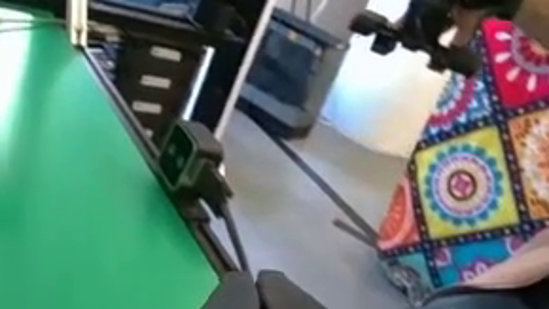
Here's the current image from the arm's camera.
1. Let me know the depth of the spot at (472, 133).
The spot at (472, 133) sits 2.010 metres from the camera.
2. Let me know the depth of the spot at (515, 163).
The spot at (515, 163) sits 1.916 metres from the camera.
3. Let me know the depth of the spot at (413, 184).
The spot at (413, 184) sits 2.160 metres from the camera.
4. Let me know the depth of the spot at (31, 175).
The spot at (31, 175) sits 0.429 metres from the camera.
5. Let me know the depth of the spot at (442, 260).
The spot at (442, 260) sits 2.085 metres from the camera.
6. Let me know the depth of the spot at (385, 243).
The spot at (385, 243) sits 2.254 metres from the camera.
